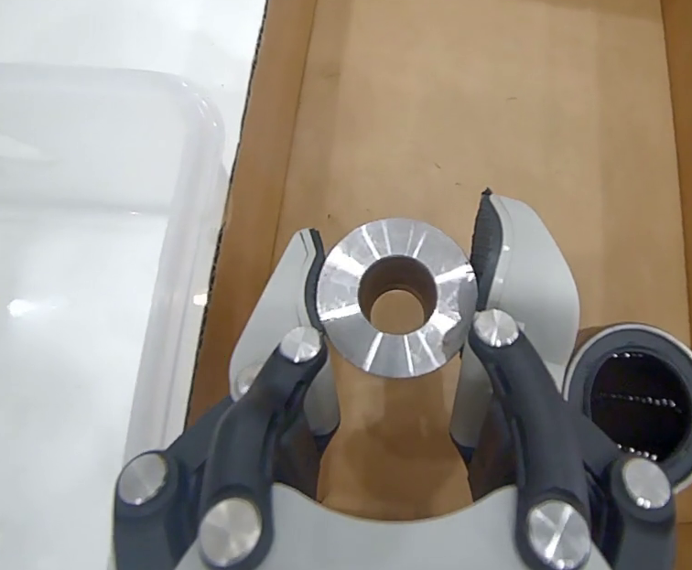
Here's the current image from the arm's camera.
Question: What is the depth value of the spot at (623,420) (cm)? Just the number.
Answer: 13.8

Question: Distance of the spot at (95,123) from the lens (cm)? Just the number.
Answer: 13.8

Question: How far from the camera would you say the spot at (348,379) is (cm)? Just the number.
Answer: 20.0

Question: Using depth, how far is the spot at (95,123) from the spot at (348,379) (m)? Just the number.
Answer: 0.134

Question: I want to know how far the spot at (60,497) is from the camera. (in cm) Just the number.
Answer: 20.4

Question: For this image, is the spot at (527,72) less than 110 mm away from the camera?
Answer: no

